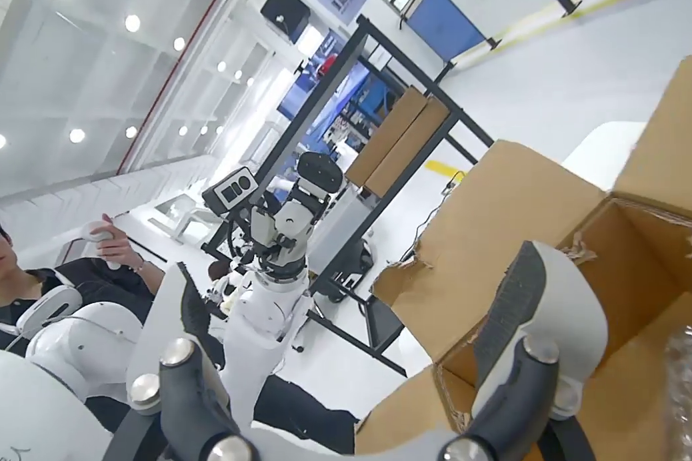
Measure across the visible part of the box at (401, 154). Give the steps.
Physical size ~ 30.3 cm
Edge pixels: (372, 192), (441, 103)
Apparent size = sqrt((441 - 372)**2 + (192 - 103)**2) = 113 px
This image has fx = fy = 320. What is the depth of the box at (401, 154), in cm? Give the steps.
Depth = focal length * physical size / apparent size = 320 * 30.3 / 113 = 85.8 cm
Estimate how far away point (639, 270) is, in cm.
31.3
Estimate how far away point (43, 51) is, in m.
3.112
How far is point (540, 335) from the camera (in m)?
0.078
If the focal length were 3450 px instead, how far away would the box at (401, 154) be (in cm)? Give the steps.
Depth = focal length * physical size / apparent size = 3450 * 30.3 / 113 = 925.1 cm
